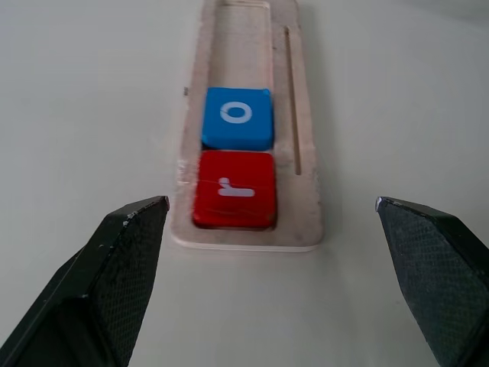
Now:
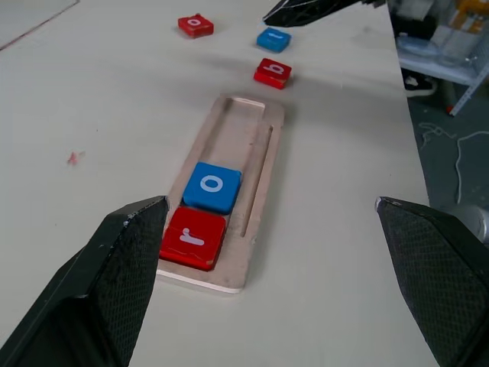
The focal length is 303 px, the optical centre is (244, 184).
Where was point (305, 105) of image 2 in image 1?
out of view
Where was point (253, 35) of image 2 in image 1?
out of view
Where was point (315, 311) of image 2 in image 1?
[447, 97]
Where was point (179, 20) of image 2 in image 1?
out of view
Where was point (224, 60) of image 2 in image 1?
out of view
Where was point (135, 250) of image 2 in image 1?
on the gripper
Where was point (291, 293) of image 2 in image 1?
[424, 82]
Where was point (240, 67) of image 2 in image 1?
out of view
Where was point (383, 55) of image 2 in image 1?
out of view
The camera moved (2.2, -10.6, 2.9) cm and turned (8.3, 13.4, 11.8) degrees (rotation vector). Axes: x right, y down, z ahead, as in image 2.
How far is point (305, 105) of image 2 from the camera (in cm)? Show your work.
In image 1: out of view, so can't triangulate
Depth ≈ 27.7 cm
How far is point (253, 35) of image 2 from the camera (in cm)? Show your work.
In image 1: out of view, so can't triangulate
Depth ≈ 34.9 cm
